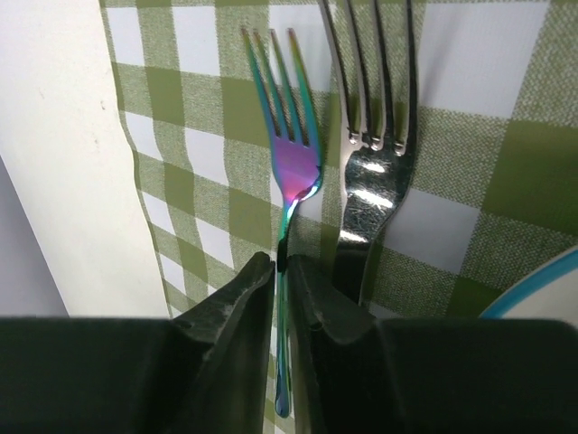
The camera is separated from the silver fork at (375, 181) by 0.11 m.
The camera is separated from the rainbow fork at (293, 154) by 0.12 m.
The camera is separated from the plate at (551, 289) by 0.08 m.
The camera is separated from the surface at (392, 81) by 0.10 m.
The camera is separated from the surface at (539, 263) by 0.09 m.
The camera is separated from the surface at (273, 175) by 0.14 m.
